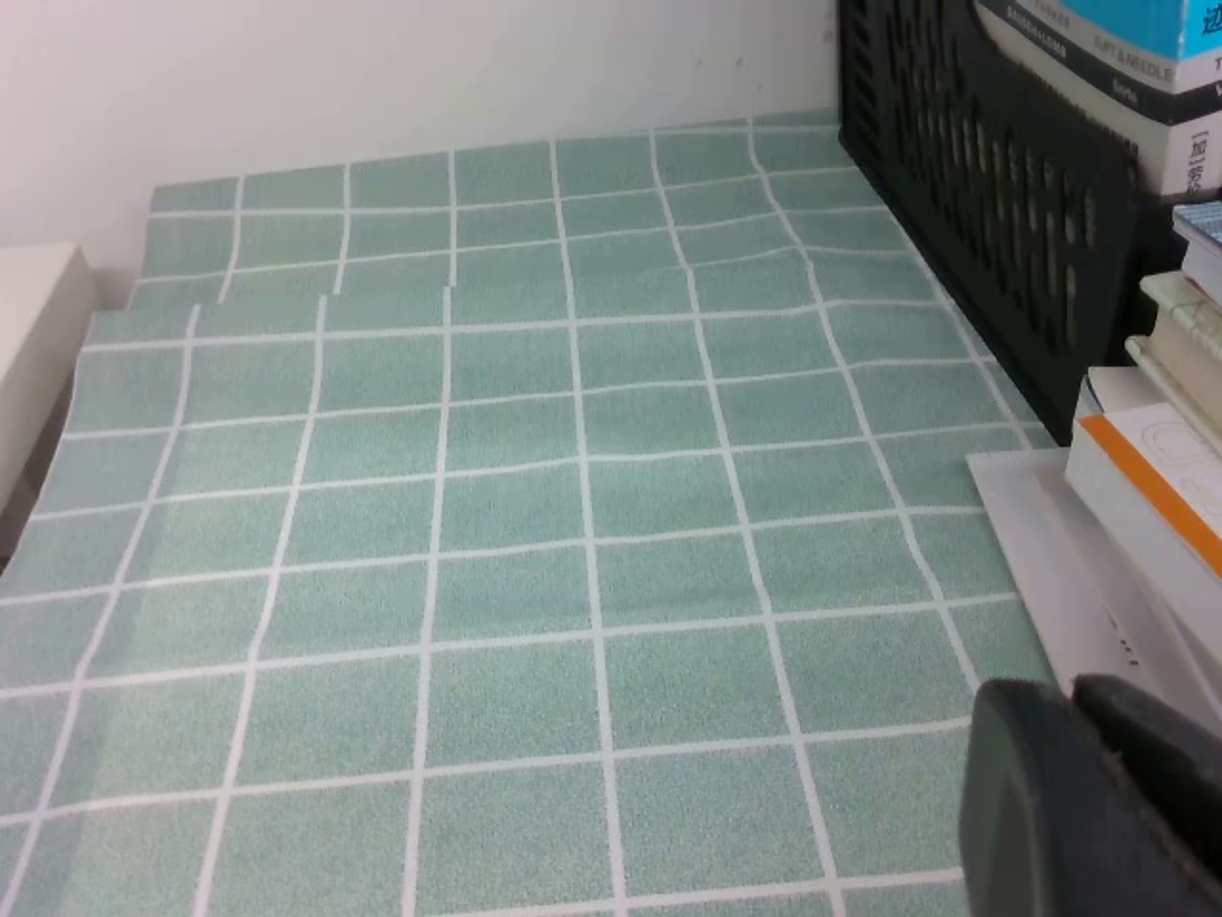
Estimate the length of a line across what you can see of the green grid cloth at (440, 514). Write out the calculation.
Physical size ≈ 30.7 cm
Opposite edges: (34, 515), (981, 513)
Apparent size = √((981 − 34)² + (515 − 513)²) = 947 px
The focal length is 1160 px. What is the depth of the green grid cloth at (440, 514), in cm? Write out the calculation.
Distance from the camera = focal length × physical size / apparent size = 1160 × 30.7 / 947 = 37.6 cm
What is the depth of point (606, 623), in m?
0.339
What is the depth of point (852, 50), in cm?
53.0
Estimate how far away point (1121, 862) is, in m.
0.081
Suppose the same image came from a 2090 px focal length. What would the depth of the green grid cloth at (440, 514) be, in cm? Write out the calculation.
Distance from the camera = focal length × physical size / apparent size = 2090 × 30.7 / 947 = 67.8 cm
